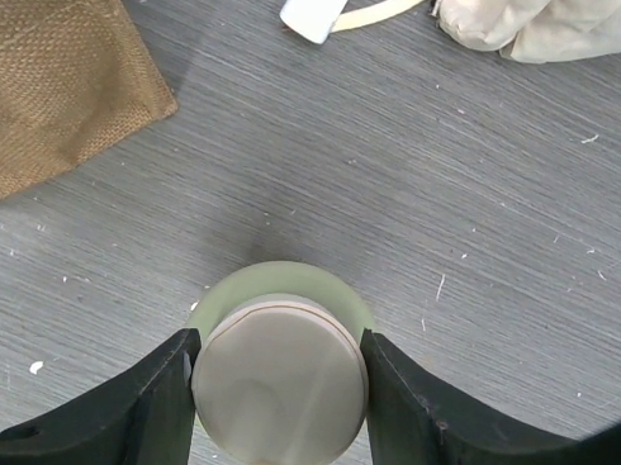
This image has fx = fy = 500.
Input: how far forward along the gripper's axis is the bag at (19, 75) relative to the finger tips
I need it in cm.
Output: 9.4
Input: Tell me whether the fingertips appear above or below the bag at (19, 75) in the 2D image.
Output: below
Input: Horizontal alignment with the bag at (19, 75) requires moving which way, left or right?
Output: left
